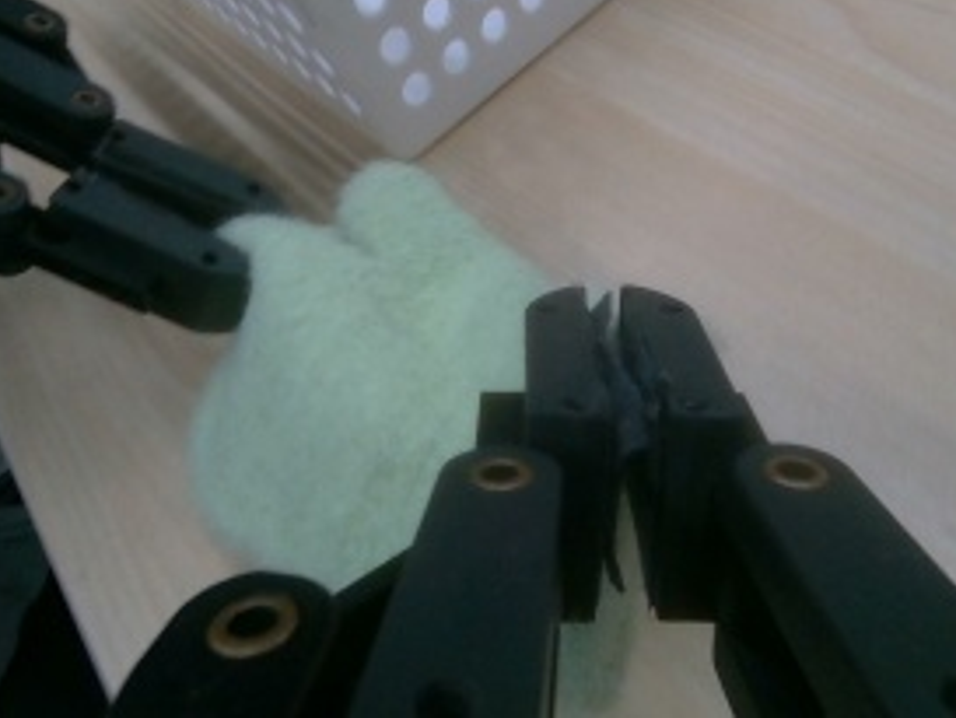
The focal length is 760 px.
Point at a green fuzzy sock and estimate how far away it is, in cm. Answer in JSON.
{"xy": [379, 330], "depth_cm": 12.2}
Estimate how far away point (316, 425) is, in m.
0.111
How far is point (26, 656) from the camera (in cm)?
25.6
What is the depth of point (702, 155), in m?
0.200
